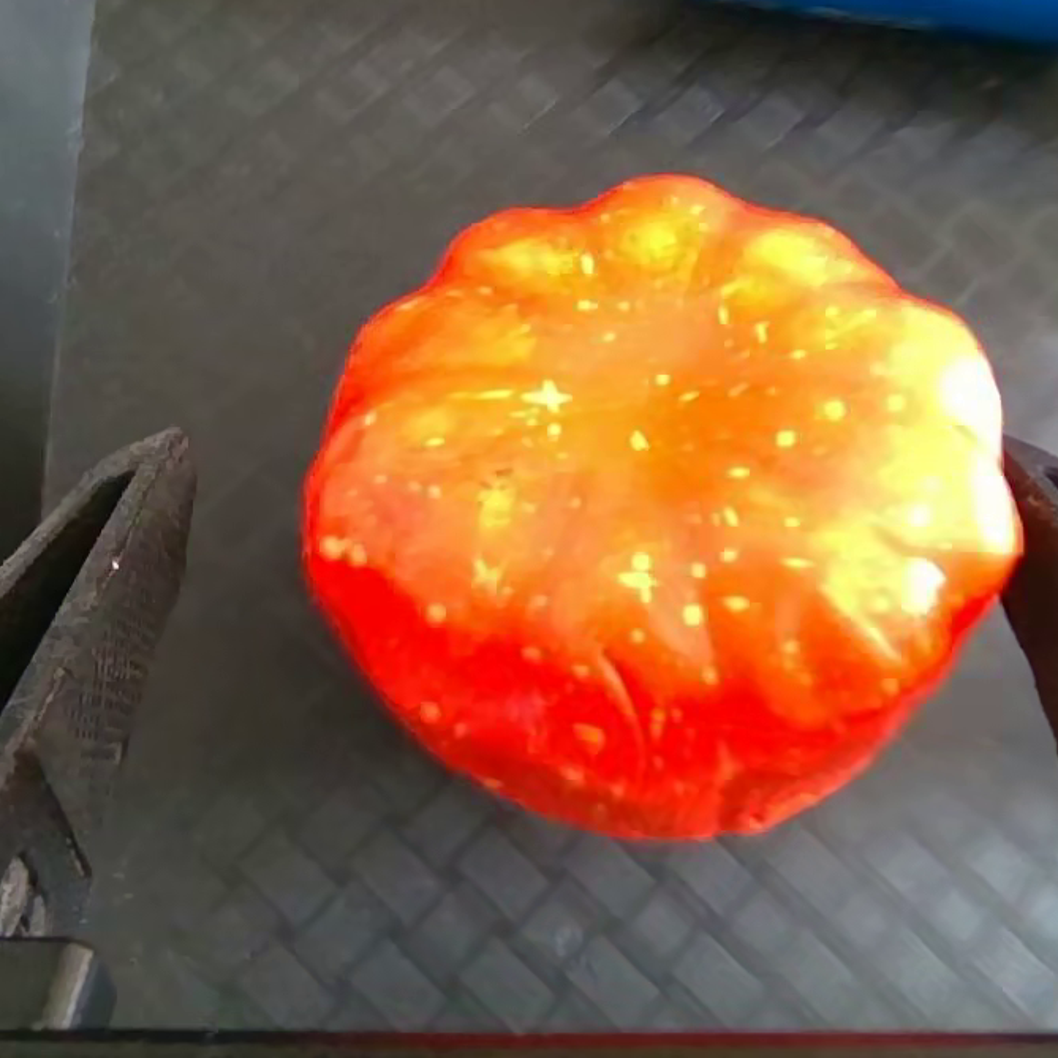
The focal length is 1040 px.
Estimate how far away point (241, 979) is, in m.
0.138
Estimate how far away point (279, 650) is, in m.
0.150
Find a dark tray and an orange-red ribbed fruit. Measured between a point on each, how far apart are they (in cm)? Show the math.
Dark tray: pixel (372, 127), depth ≈ 17.5 cm
Orange-red ribbed fruit: pixel (665, 506), depth ≈ 10.0 cm
Offset in the image plane ≈ 7.2 cm
Depth offset = 17.5 − 10.0 = 7.5 cm
Straight-line distance = √(offset in the image plane² + depth offset²) = √(7.2² + 7.5²) = 10.4 cm
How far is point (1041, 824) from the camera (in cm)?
15.1
